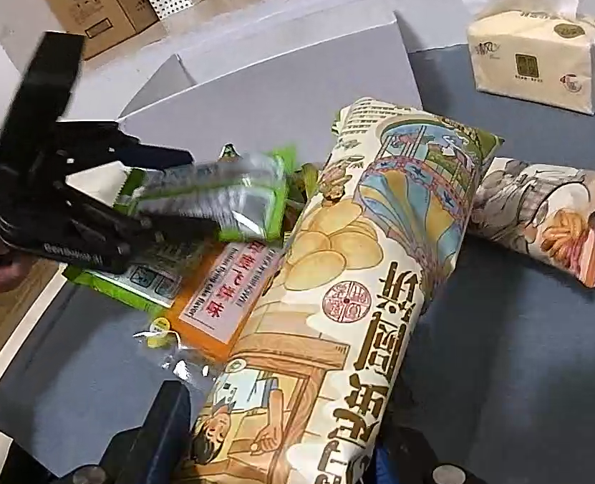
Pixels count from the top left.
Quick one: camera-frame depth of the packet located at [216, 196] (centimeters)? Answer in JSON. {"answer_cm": 28.7}
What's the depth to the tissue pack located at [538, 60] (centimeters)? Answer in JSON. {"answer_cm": 34.5}
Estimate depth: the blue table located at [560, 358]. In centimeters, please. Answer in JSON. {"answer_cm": 21.0}
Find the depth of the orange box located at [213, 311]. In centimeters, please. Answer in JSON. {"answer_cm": 27.3}
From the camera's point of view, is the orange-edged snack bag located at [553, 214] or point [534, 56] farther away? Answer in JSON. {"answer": "point [534, 56]"}
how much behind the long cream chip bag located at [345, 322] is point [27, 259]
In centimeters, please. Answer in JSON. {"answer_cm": 16.3}
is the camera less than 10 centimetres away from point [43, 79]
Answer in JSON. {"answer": false}
